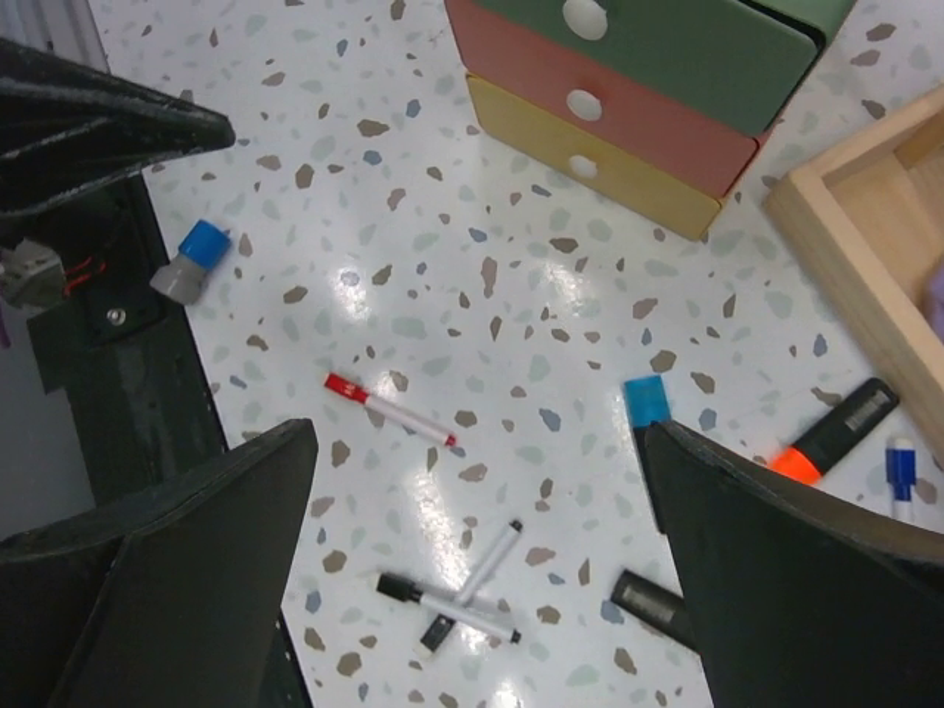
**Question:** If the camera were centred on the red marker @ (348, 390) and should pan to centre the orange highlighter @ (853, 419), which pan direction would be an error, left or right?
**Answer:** left

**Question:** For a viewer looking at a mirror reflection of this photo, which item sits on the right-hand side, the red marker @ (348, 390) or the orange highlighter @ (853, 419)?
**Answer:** the red marker

